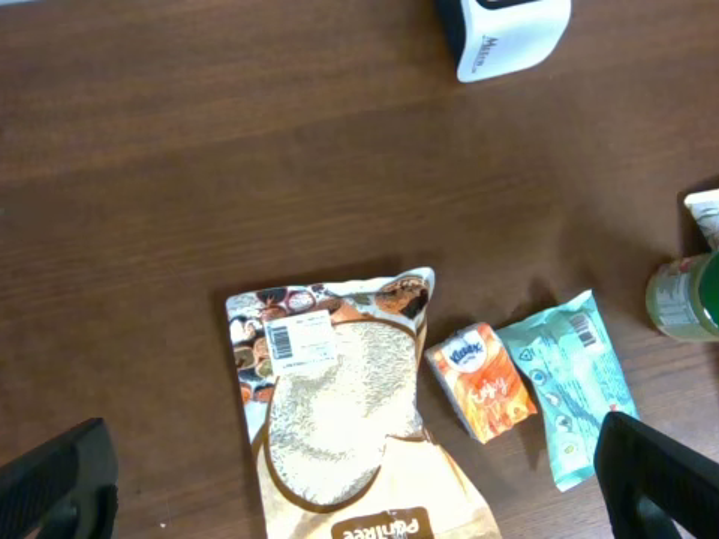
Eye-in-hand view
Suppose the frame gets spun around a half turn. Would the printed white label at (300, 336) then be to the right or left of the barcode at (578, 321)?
Right.

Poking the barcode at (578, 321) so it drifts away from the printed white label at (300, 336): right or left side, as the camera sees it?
Left.

